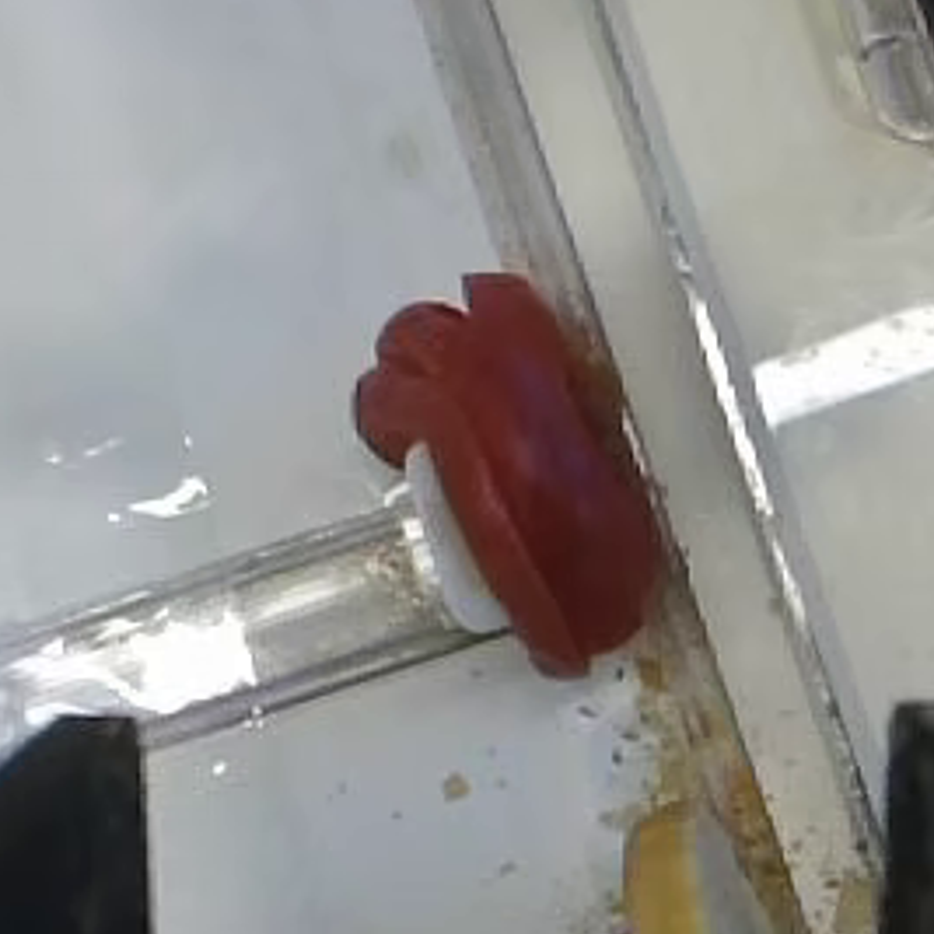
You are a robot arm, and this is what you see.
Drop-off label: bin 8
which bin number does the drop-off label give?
Bin 8
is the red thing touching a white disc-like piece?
Yes, there's a white disc-like piece against its left side.
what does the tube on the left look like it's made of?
Clear plastic or glass
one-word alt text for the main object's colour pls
Red
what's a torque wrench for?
It tightens a bolt or nut to a set torque.
